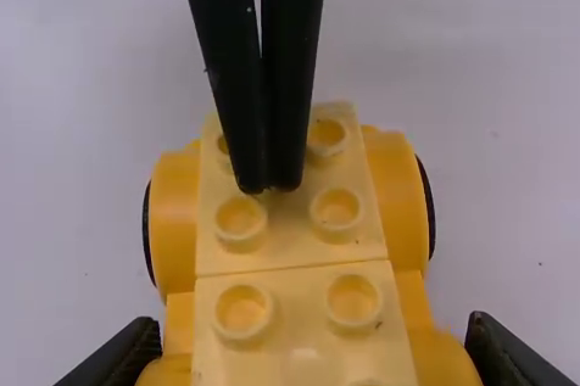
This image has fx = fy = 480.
Q1. Please give the horizontal and the vertical move that line up the jaws with the pale block located at [289, 234].
A1. left by 0.4 cm / up by 2.9 cm

Q2. What's the depth to the pale block located at [289, 234]?
A2. ~7.9 cm

